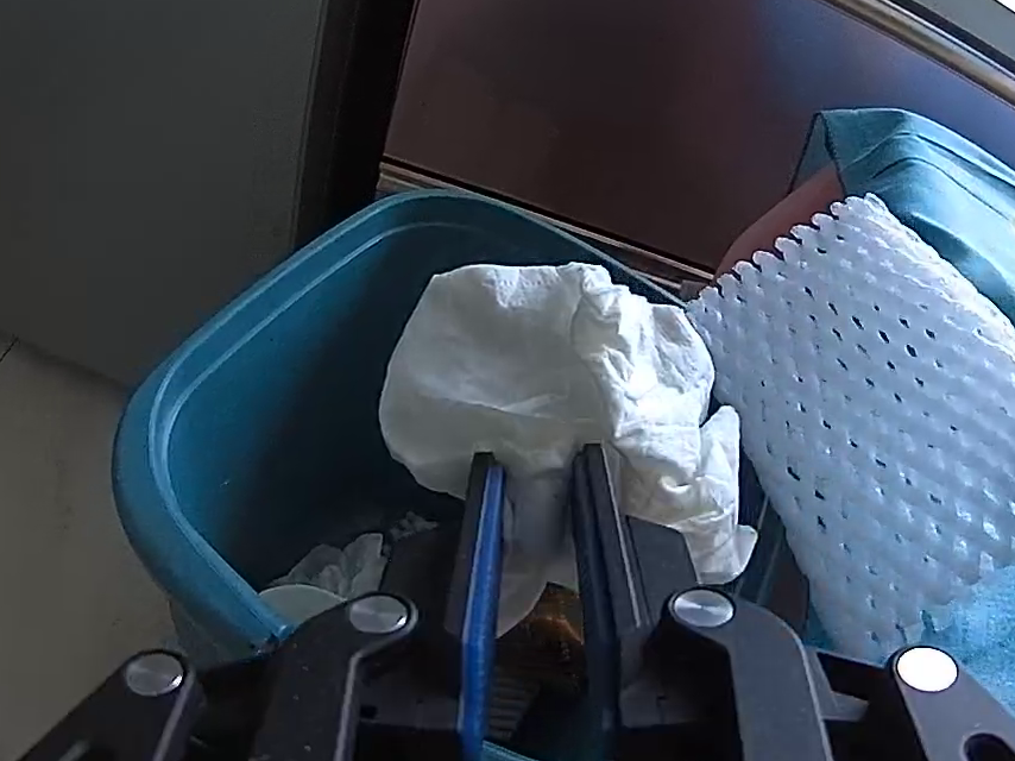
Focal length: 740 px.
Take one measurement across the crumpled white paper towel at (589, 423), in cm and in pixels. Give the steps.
Physical span ≈ 6.0 cm
Opposite edges: (406, 466), (709, 396)
Apparent span = √((709 - 406)² + (466 - 396)²) = 311 px
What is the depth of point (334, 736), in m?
0.06
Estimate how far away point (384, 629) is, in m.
0.07
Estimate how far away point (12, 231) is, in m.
0.67
